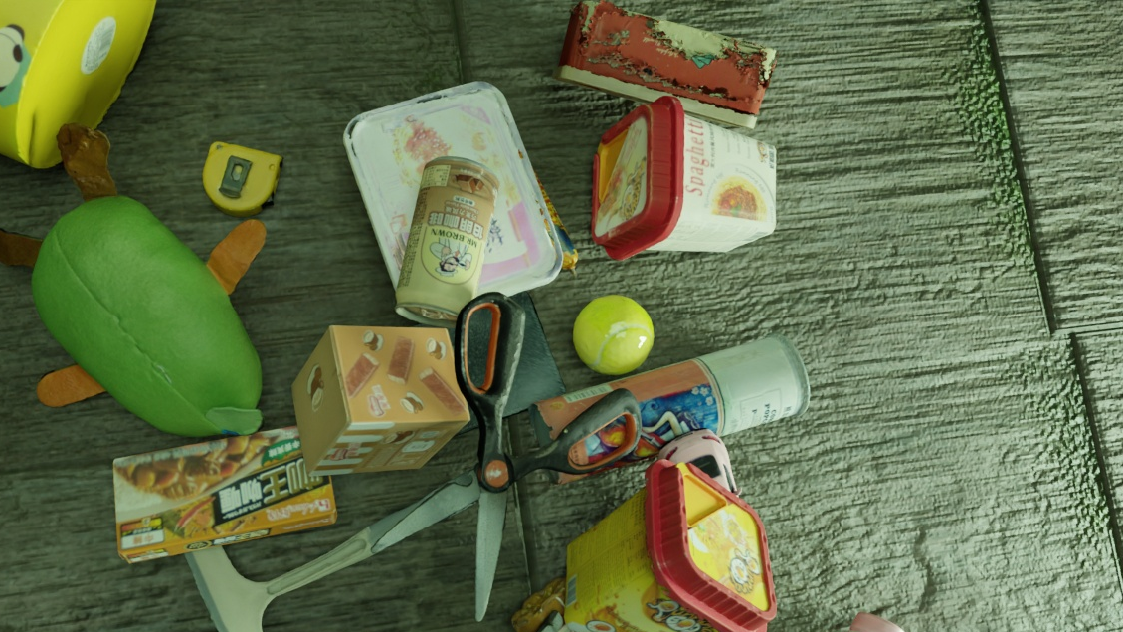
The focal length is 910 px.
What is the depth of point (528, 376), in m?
0.736
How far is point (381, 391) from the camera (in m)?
0.630
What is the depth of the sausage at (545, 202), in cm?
77.0
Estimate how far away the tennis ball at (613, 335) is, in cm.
73.8
